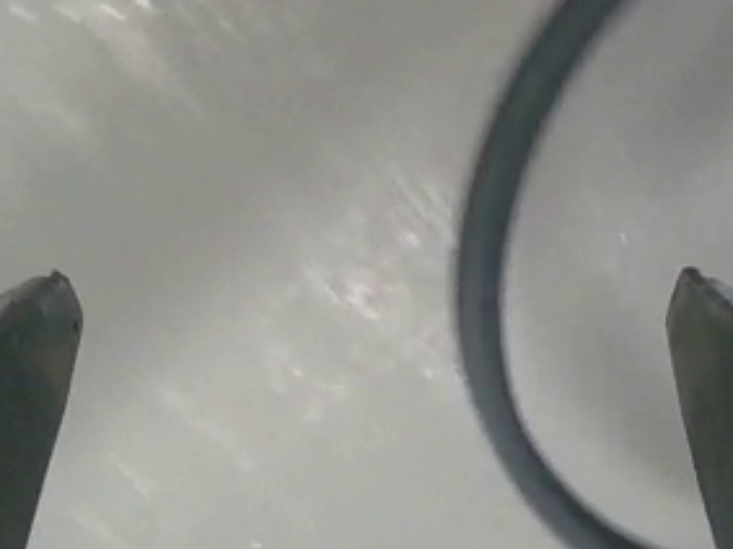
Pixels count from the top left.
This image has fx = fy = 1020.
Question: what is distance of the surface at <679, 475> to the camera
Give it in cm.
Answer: 28.4 centimeters

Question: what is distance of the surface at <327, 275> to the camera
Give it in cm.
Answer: 28.0 centimeters

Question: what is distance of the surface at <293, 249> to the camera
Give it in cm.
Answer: 27.9 centimeters

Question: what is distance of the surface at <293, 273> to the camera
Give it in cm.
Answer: 28.1 centimeters

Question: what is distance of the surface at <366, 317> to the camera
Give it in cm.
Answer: 28.3 centimeters

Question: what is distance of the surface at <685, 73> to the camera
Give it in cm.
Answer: 24.3 centimeters

